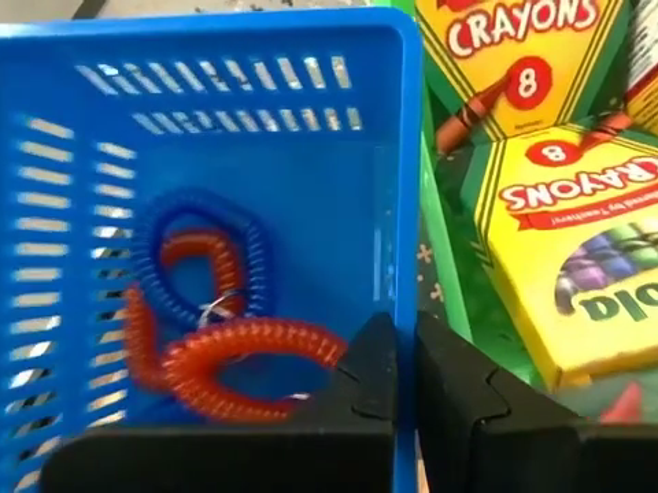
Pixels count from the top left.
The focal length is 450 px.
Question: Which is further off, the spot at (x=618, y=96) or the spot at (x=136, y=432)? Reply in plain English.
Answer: The spot at (x=618, y=96) is more distant.

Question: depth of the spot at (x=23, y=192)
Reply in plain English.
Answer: Maybe 5.3 inches.

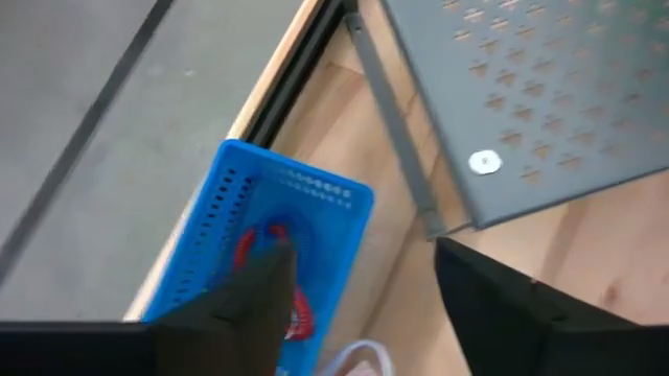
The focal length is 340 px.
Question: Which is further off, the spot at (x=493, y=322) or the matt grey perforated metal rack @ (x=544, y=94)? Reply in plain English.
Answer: The matt grey perforated metal rack @ (x=544, y=94) is more distant.

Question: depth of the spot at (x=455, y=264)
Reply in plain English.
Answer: Maybe 3.6 inches.

